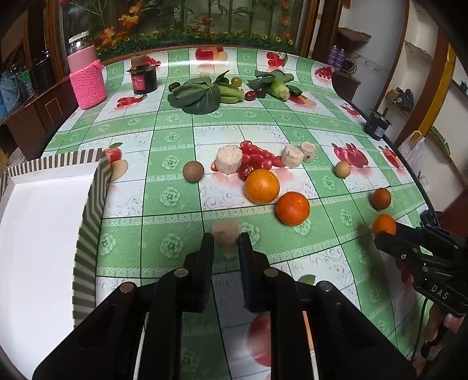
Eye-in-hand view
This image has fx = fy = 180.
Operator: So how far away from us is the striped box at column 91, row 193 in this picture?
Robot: 12.9 centimetres.
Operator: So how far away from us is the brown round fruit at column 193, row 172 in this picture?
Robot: 17.6 centimetres.
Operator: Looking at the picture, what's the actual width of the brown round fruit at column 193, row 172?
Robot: 2.2 centimetres.
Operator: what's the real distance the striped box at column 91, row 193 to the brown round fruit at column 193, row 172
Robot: 10.2 centimetres.
